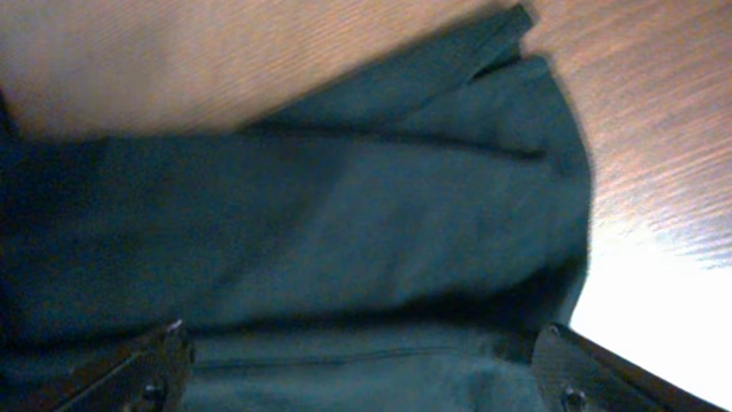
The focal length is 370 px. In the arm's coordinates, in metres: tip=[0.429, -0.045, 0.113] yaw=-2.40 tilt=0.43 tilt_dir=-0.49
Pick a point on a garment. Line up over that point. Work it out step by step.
Garment: at (355, 236)
Where the gripper would land: (394, 260)
Gap right in the picture ~ -0.023 m
Gap up in the picture ~ 0.013 m
Picture right, in the arm's axes = (cos(yaw), sin(yaw)) = (cos(-2.40), sin(-2.40)) = (-0.737, -0.675)
Picture up, in the arm's axes = (-sin(yaw), cos(yaw)) = (0.675, -0.737)
Move = gap right * picture right + gap up * picture up = -0.023 * (-0.737, -0.675) + 0.013 * (0.675, -0.737) = (0.026, 0.006) m
Target = tip + move = (0.429, -0.045) + (0.026, 0.006) = (0.455, -0.039) m
Distance to move = sqrt(0.026**2 + 0.006**2) = 0.027 m
Lined up to begin with (within 0.02 m)? 0.027 >= 0.02, so no
